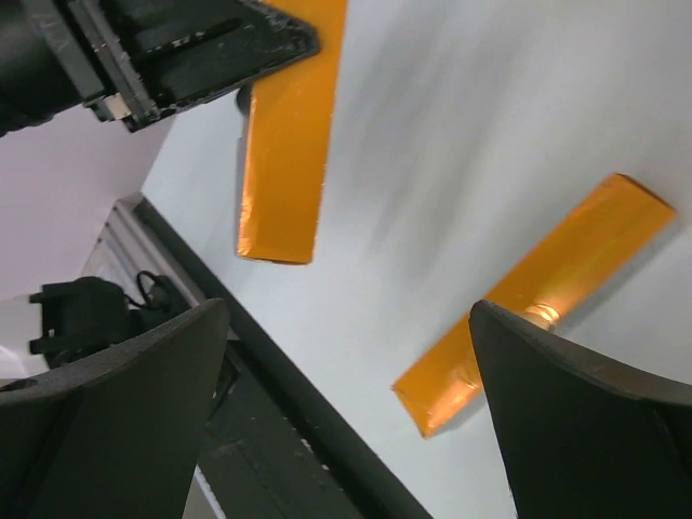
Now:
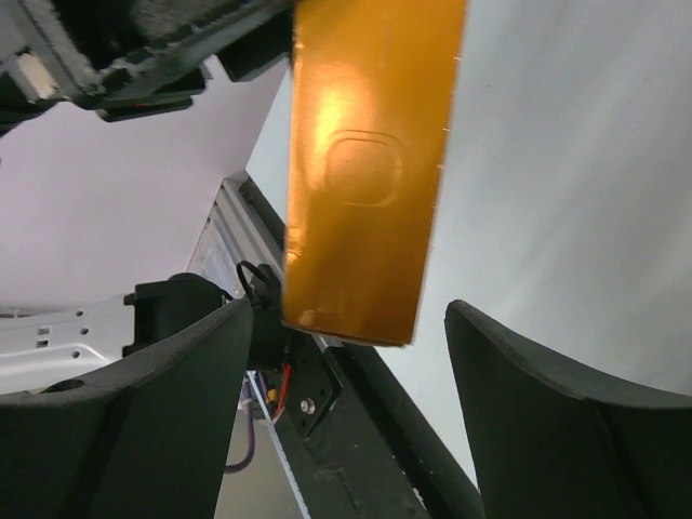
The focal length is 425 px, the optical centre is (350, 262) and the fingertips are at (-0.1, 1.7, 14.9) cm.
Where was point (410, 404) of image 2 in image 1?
[297, 375]
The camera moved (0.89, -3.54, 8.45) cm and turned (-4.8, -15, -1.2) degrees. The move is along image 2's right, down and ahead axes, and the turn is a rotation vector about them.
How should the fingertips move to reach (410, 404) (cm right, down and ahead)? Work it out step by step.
In image 1: (297, 375)
Lens distortion: small
Corrected for the turn = (297, 375) rotated by (4.8, 15, 1.2) degrees = (407, 338)
Disparity in y = 338 - 404 = -66 px
Pixels from centre = 338 - 262 = 76 px
Depth = (focal length * move down - pixels from centre * move ahead) / disparity = (425 * (-3.54) - 76 * 8.45) / (-66) = (-1504.5 - 642.2) / (-66) = -2146.7 / (-66) = 32.5 cm
Right of the camera ≈ 4.6 cm
Down from the camera ≈ 11.0 cm
Offset = (right, down, depth) - fingertips = (4.6, 11.0, 32.5) - (-0.1, 1.7, 14.9) = (4.7, 9.3, 17.6) cm
Between the fingers? no
